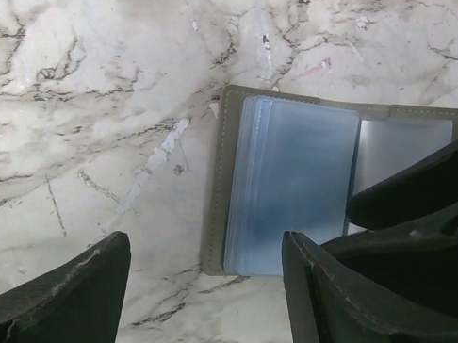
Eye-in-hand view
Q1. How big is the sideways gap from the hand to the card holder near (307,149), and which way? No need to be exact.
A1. right: 0.05 metres

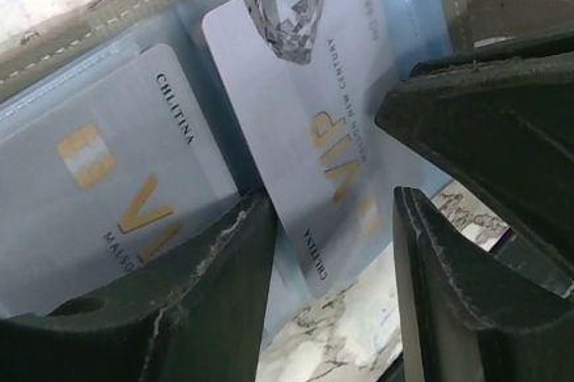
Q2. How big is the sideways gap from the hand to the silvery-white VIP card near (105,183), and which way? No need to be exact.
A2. left: 0.04 metres

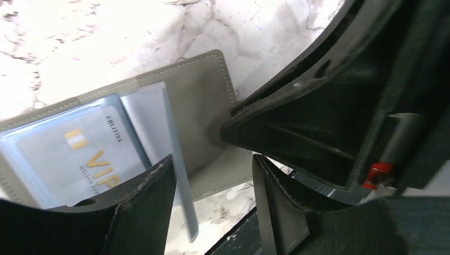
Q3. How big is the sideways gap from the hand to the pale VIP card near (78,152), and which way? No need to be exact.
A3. left: 0.09 metres

